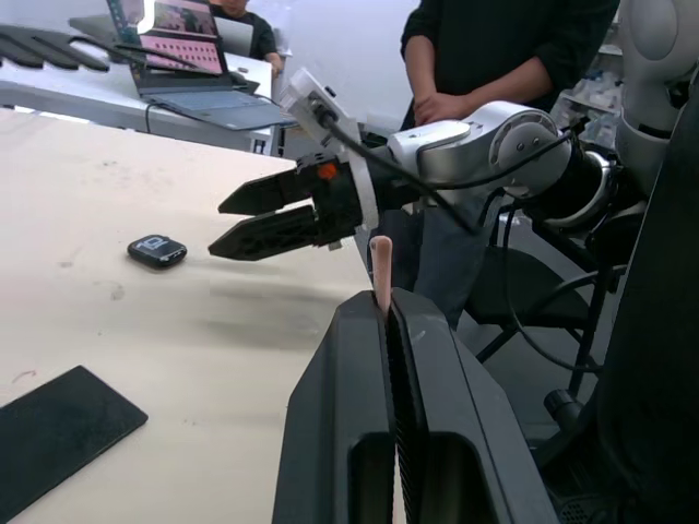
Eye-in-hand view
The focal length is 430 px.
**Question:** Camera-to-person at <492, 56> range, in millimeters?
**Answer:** Looks like 887 mm.

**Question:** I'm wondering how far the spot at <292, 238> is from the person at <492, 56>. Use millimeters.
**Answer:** Estimated: 790 mm.

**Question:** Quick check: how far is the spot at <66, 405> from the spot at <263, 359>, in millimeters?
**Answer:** Looks like 111 mm.

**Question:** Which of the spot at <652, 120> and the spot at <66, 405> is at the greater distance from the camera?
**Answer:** The spot at <652, 120> is deeper.

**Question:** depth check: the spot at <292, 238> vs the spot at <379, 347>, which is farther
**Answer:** That's the spot at <292, 238>.

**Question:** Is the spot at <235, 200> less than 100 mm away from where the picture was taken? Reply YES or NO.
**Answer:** NO

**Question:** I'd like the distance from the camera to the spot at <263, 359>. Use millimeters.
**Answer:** Close to 284 mm.

